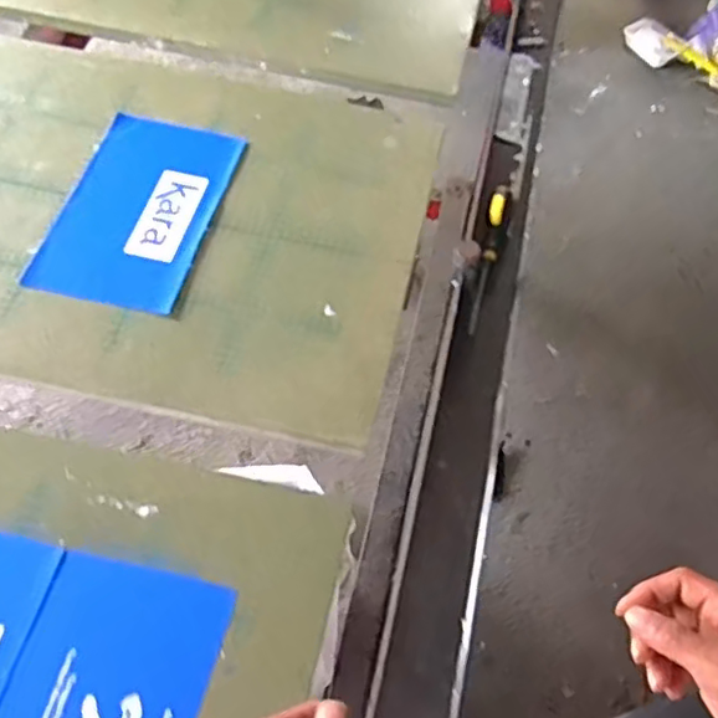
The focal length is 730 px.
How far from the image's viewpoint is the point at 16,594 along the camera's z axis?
602 mm

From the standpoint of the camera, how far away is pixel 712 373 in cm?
166.2

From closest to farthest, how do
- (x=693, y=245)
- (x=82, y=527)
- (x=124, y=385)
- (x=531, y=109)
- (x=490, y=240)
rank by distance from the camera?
1. (x=82, y=527)
2. (x=124, y=385)
3. (x=490, y=240)
4. (x=531, y=109)
5. (x=693, y=245)

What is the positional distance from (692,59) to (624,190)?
0.582 meters

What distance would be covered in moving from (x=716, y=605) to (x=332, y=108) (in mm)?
711

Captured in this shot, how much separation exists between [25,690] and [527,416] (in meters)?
1.192

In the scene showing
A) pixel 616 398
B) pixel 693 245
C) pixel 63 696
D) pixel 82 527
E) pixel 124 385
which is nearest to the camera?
pixel 63 696

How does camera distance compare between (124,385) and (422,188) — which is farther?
(422,188)

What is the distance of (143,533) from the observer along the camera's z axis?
2.055 ft

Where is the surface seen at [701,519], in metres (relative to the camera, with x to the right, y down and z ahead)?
(0.730, 0.343, 1.503)

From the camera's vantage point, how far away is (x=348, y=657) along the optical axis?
1.862 ft

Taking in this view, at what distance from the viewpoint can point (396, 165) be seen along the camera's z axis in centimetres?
87.0

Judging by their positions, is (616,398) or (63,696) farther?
(616,398)

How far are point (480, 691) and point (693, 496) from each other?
657mm

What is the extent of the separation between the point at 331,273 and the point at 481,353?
0.181 m

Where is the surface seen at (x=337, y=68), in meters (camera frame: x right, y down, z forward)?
(-0.026, -0.368, 0.960)

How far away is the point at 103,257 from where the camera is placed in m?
0.784

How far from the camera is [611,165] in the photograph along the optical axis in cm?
191.9

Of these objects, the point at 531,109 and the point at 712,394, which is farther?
the point at 712,394

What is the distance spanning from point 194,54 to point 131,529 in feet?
2.058

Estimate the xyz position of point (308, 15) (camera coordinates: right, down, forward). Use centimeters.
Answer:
(-6.5, -45.4, 100.7)

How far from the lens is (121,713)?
557mm

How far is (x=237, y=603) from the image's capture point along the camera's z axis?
0.597 m
